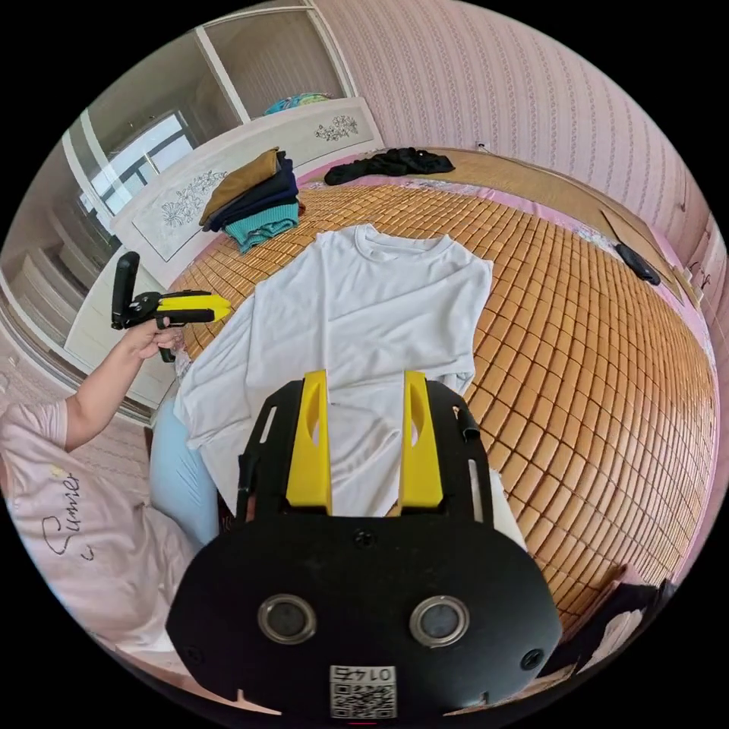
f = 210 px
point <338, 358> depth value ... 26.2 centimeters
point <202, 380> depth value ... 32.4 centimeters
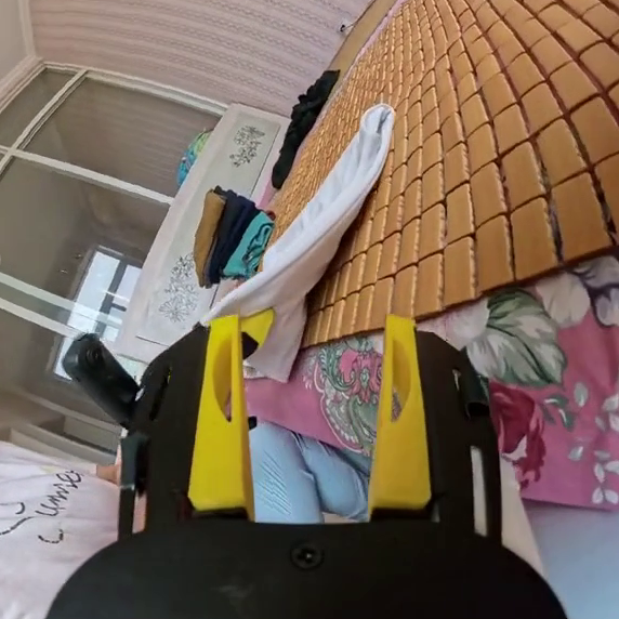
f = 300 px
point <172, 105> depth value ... 175.0 centimeters
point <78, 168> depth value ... 136.9 centimeters
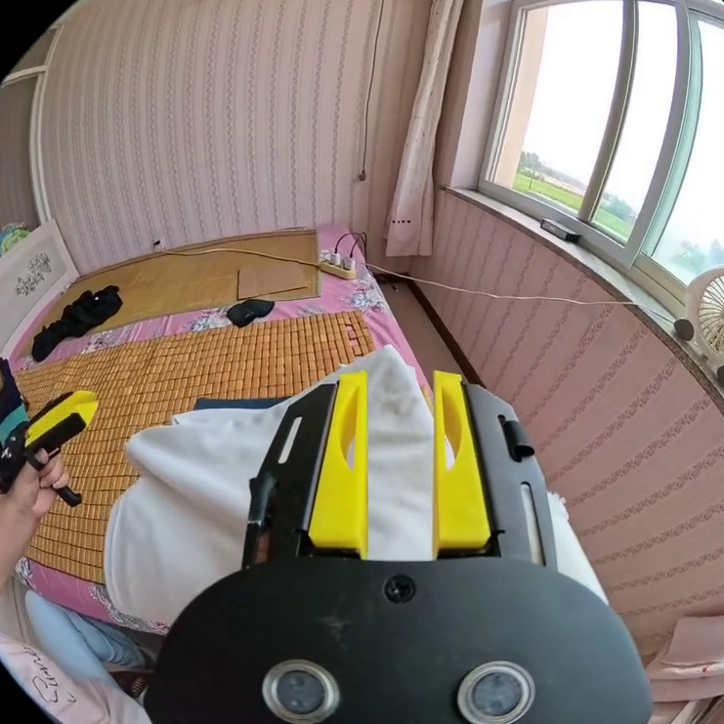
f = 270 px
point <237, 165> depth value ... 124.7 centimeters
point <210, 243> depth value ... 139.7 centimeters
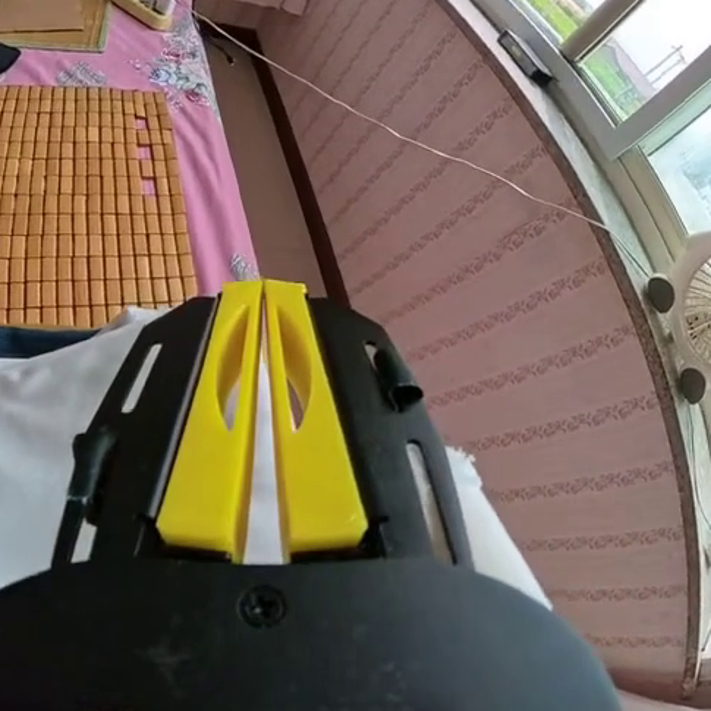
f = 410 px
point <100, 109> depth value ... 50.7 centimeters
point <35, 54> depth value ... 45.1 centimeters
